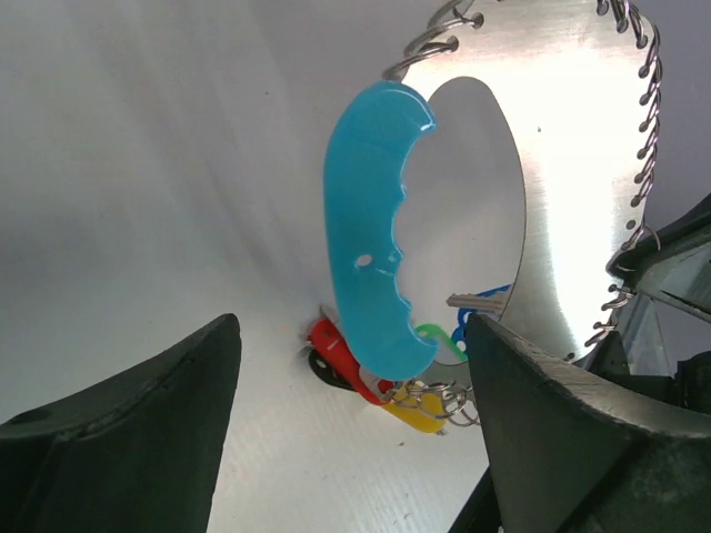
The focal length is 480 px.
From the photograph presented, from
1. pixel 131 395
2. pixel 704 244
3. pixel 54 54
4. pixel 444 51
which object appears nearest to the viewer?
pixel 131 395

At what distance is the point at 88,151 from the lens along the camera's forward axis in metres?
0.162

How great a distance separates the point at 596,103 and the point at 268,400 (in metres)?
0.165

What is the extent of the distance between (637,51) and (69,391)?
208 millimetres

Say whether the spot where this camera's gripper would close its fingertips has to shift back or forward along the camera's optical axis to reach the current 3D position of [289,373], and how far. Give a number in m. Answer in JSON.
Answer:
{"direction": "forward", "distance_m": 0.061}

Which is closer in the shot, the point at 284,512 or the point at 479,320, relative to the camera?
the point at 479,320

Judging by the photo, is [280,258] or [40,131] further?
[280,258]

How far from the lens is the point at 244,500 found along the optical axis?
0.611 ft

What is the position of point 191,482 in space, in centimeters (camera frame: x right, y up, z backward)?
(-3.7, -4.8, -10.6)

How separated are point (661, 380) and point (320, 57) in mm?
395

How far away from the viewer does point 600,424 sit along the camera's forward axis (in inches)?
2.71

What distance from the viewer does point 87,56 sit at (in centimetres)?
16.6

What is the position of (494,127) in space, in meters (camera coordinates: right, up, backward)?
(0.113, 0.113, -0.389)

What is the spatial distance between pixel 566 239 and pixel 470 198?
16.9cm

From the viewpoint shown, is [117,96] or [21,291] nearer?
[21,291]

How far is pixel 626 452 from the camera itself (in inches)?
2.42

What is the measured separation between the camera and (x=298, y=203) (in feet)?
0.745

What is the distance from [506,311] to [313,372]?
9.0 cm

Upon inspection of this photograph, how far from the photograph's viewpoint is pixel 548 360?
10.7 cm

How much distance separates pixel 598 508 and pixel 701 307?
0.580 ft

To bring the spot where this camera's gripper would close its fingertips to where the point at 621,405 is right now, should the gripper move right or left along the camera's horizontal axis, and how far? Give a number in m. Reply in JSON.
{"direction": "right", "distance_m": 0.045}

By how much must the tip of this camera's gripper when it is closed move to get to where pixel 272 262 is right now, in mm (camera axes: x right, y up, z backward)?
(-36, 20, -62)

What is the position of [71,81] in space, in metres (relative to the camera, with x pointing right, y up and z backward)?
(-0.096, 0.062, -0.161)

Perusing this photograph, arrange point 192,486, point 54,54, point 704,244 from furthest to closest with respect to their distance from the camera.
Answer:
point 704,244
point 54,54
point 192,486

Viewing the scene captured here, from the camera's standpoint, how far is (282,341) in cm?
21.0

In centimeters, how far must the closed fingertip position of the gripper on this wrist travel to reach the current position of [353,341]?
2.1

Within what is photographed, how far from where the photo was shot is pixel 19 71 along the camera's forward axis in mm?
150
